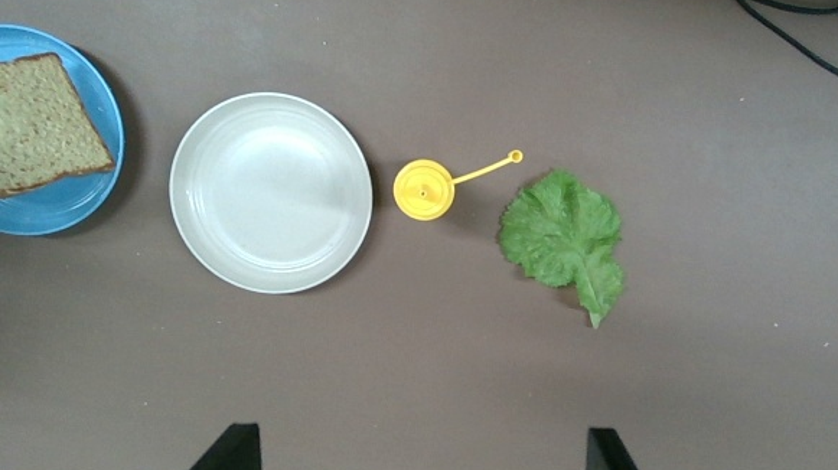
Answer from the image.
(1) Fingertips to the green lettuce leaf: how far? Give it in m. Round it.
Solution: 0.43
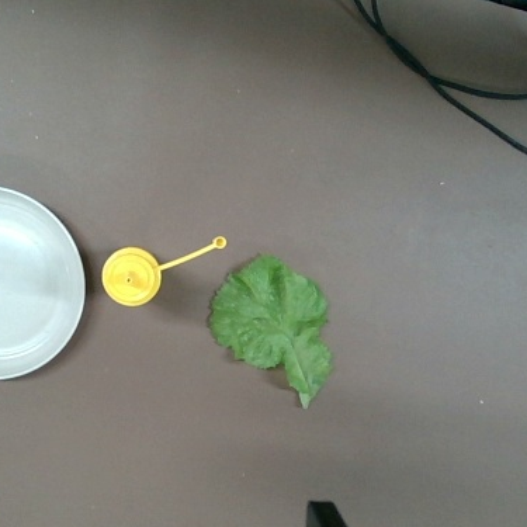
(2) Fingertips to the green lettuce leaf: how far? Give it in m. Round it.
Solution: 0.43
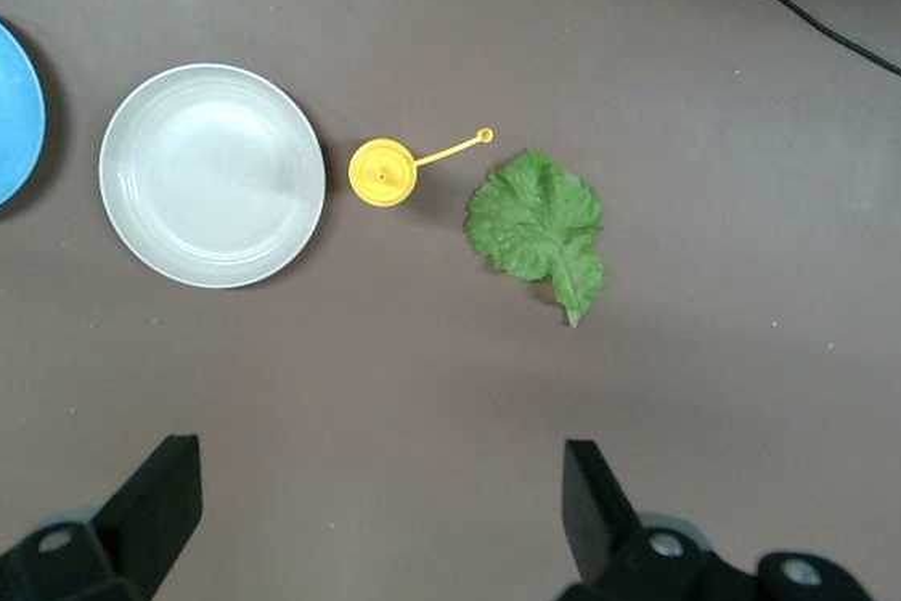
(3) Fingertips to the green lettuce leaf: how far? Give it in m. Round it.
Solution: 0.43
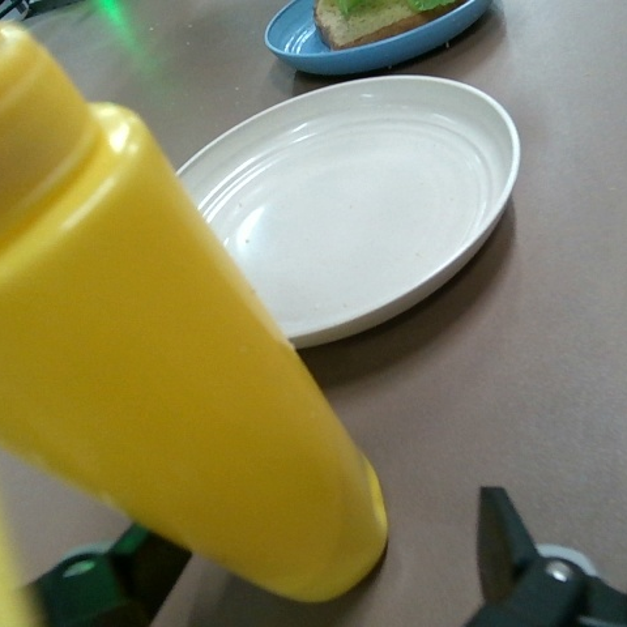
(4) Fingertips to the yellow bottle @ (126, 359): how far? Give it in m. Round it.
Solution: 0.11
